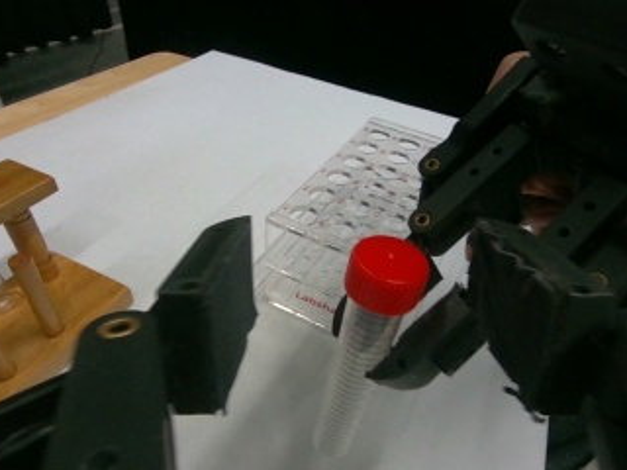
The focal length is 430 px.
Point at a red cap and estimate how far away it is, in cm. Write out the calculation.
Position in the image: (388, 269)
Edge pixels: (349, 266), (424, 285)
Size in pixels = √((424 - 349)² + (285 - 266)²) = 77 px
Actual size ≈ 2.0 cm
Depth = focal length · actual size / size in pixels = 430 · 2.0 / 77 = 11.2 cm
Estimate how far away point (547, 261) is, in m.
0.075
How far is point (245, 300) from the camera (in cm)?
9.4
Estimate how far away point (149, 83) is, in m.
0.521
